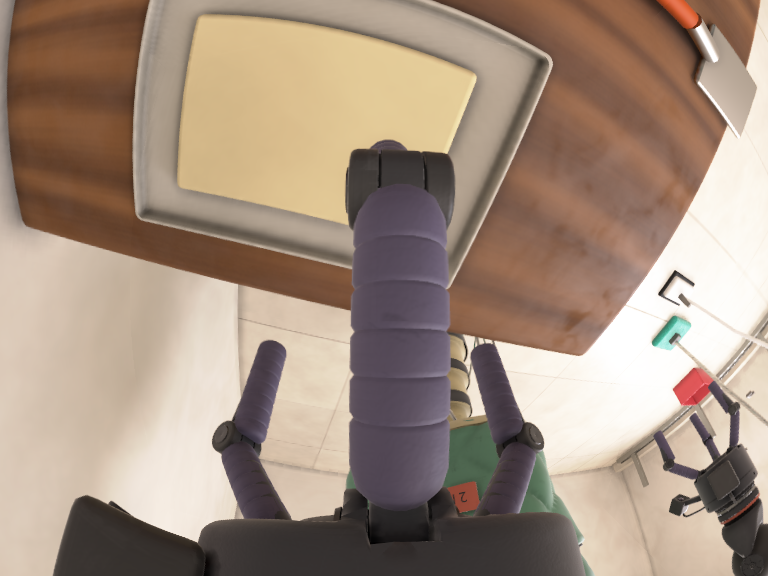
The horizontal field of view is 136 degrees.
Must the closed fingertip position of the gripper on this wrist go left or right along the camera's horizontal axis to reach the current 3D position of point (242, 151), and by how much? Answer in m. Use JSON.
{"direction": "left", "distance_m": 0.075}

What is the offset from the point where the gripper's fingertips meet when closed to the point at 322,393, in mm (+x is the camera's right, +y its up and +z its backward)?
(-328, -559, -1520)

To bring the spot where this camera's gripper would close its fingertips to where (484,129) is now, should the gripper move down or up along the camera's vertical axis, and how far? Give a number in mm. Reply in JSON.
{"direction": "up", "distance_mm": 92}

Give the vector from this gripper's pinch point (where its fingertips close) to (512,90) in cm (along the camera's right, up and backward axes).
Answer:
(7.0, 11.2, -1.1)

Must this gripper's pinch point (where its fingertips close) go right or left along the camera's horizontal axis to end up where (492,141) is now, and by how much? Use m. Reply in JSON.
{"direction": "right", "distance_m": 0.061}

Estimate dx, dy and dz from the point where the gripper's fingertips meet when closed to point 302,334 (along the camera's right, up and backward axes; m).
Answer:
(-0.356, -0.198, -1.247)

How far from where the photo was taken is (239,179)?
161mm

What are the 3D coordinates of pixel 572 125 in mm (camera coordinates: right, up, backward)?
(113, 97, -154)

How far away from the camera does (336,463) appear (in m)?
2.26

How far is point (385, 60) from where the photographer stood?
12.8 centimetres

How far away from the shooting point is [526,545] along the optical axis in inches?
1.21

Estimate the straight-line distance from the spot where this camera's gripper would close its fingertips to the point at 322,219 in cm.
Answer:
8.2

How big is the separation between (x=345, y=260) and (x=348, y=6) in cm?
14.8

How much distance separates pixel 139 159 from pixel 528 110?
230mm

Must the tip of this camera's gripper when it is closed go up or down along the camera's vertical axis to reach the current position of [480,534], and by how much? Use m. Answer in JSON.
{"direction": "down", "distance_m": 0.025}

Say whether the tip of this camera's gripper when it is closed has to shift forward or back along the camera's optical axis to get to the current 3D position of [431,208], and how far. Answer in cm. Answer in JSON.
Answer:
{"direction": "back", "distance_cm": 8.8}

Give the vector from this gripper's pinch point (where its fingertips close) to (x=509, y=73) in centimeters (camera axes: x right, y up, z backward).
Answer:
(6.8, 11.9, -0.5)

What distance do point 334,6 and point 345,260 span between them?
0.486ft

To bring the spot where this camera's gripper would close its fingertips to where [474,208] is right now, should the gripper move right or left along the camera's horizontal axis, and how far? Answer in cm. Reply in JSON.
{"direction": "right", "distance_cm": 5.5}

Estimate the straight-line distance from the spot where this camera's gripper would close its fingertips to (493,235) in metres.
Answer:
0.11
